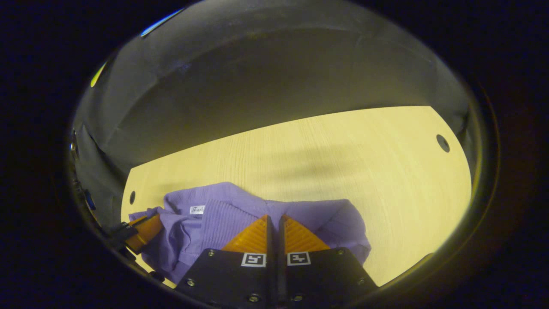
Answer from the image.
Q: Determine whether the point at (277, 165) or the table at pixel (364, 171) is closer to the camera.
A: The table at pixel (364, 171)
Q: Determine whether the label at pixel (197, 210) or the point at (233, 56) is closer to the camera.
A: The point at (233, 56)
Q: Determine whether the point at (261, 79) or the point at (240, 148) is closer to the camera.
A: The point at (261, 79)
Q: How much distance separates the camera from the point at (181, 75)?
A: 15.1 cm
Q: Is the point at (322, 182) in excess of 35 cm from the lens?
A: No
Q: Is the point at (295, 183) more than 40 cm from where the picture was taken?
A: No
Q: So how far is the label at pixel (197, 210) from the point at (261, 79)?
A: 25.5 cm
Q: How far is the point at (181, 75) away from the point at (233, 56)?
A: 9.8 cm
